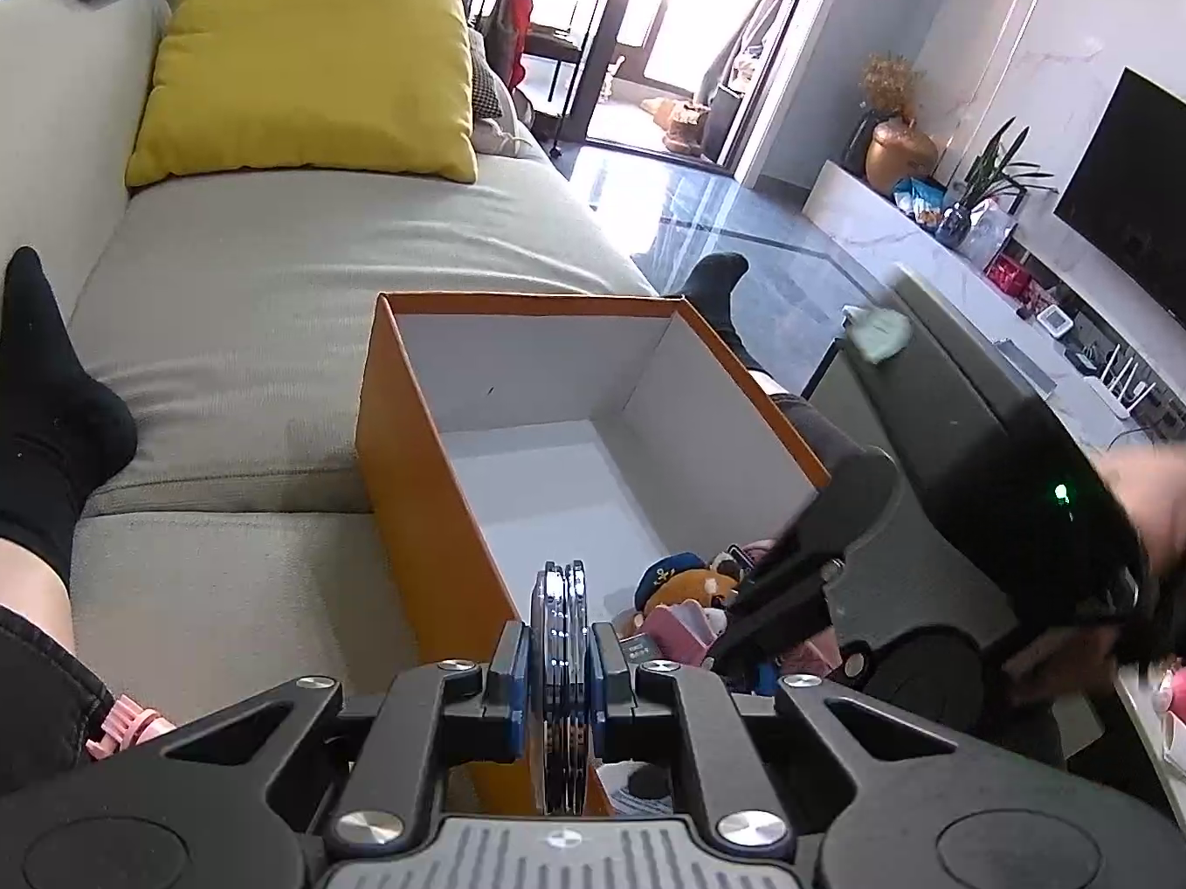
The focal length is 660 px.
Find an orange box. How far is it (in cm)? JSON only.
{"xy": [527, 430], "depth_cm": 43.3}
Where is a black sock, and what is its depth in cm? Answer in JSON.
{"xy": [61, 433], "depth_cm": 29.5}
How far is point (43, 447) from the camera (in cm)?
28.0
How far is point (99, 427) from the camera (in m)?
0.316
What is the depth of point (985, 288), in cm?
156.3
